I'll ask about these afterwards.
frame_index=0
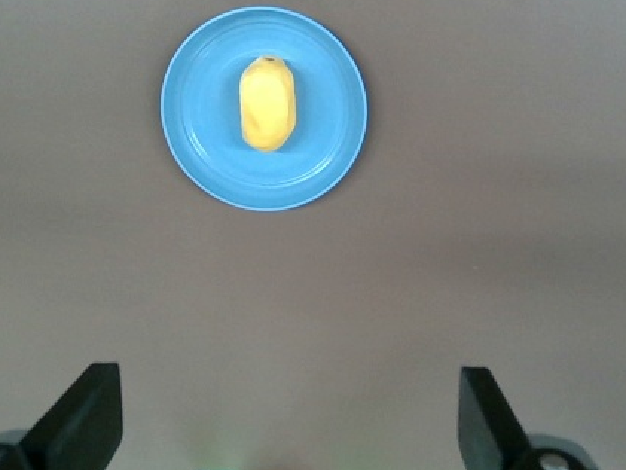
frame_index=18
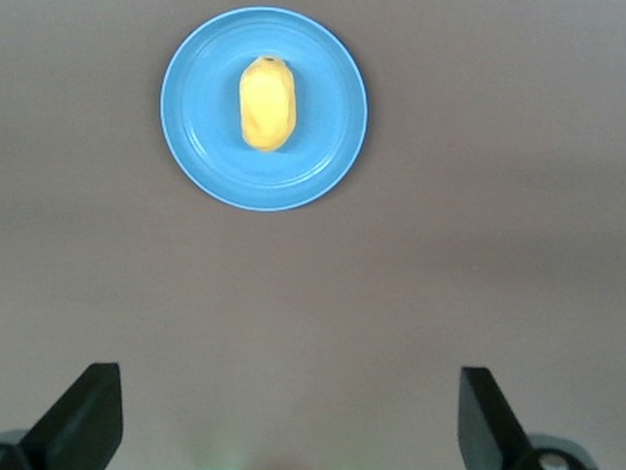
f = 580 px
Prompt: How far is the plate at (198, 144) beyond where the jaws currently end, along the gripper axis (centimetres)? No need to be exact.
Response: ~42 cm.

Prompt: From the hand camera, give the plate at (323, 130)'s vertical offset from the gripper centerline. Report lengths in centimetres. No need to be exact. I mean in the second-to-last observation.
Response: 5 cm up.

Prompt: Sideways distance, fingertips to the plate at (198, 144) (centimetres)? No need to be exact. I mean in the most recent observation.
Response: 12 cm left.

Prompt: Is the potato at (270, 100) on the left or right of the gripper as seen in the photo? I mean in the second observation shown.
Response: Left.

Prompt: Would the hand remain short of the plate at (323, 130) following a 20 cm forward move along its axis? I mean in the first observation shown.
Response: Yes.

